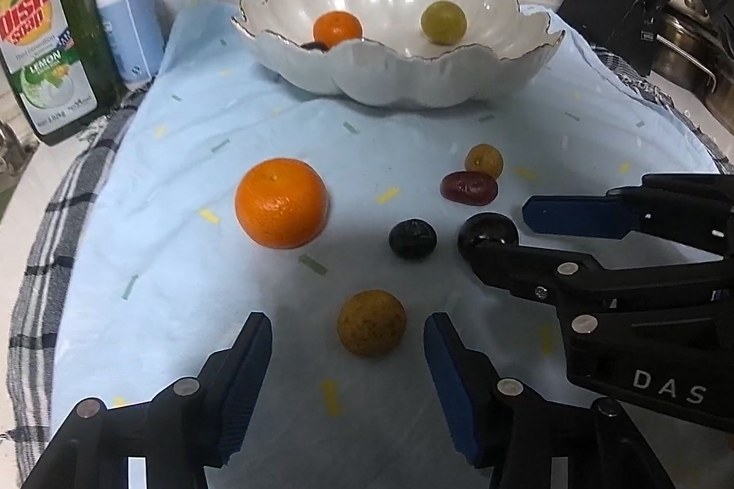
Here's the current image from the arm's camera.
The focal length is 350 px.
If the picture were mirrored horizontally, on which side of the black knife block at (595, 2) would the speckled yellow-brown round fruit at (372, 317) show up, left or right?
Right.

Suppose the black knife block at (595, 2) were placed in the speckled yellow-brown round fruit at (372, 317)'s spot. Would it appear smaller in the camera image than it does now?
No.

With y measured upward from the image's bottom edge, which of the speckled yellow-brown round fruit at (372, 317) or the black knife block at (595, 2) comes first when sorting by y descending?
The black knife block.

